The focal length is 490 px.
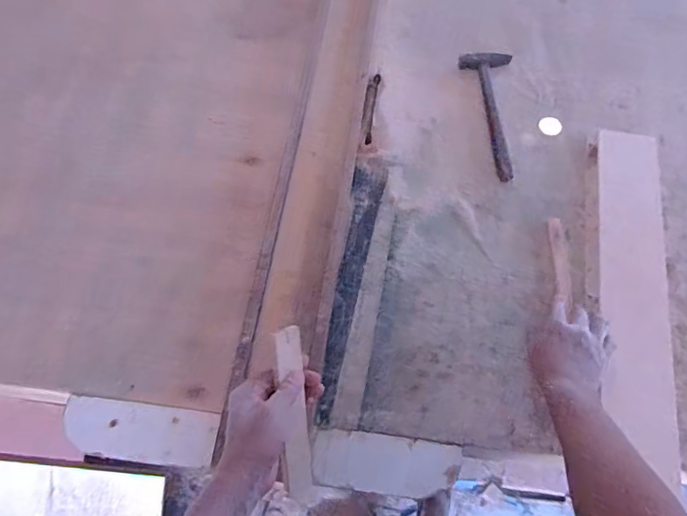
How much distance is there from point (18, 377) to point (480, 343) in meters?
0.684

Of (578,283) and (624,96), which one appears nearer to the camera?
(578,283)

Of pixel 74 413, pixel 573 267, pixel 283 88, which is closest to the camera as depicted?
pixel 74 413

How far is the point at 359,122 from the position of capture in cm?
86.1

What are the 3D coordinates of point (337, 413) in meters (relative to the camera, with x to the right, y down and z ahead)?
(-0.009, 0.214, 0.691)

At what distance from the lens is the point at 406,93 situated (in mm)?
903

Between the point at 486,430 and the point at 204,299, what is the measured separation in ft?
1.439

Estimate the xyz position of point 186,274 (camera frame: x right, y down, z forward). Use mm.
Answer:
(-235, 24, 743)

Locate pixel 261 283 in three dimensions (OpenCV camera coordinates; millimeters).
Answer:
(-123, 37, 739)

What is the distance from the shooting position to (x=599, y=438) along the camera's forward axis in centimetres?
51.8

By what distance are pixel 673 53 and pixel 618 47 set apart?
95mm

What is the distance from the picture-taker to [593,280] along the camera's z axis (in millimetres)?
758

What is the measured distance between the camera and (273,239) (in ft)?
2.517

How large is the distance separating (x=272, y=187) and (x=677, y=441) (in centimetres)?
67.7

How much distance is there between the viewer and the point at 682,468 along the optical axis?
2.186 ft

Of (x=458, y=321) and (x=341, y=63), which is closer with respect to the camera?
(x=458, y=321)

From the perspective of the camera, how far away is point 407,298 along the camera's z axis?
0.744 m

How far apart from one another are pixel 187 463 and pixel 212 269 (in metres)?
0.267

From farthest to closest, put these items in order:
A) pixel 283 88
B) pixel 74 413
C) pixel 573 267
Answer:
pixel 283 88
pixel 573 267
pixel 74 413

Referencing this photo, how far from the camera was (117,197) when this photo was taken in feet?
2.541

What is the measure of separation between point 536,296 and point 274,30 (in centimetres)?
67.5

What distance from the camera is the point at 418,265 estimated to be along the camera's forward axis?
2.514 ft
